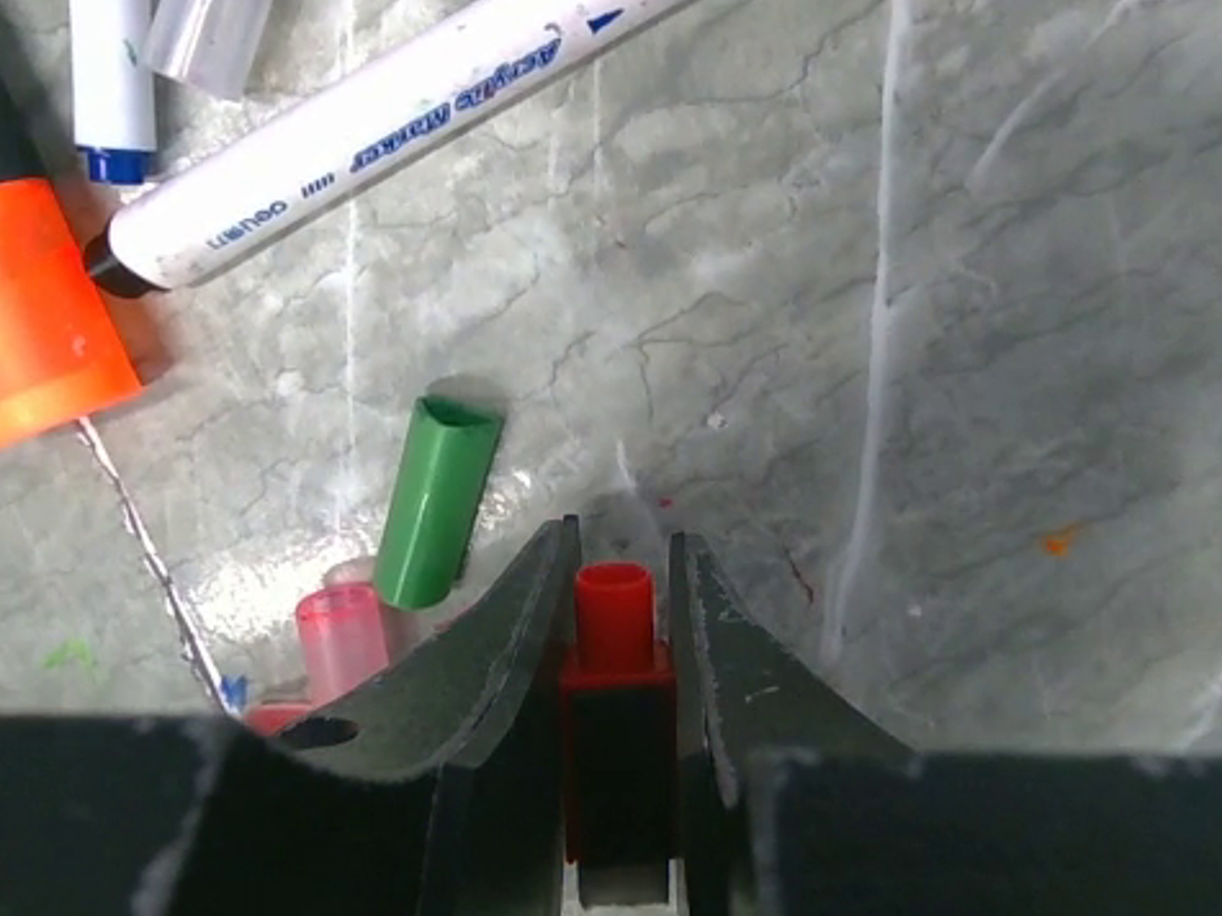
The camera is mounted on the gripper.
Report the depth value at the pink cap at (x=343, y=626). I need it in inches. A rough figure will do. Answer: About 6in.
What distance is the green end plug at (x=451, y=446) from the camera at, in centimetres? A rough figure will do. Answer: About 14cm.
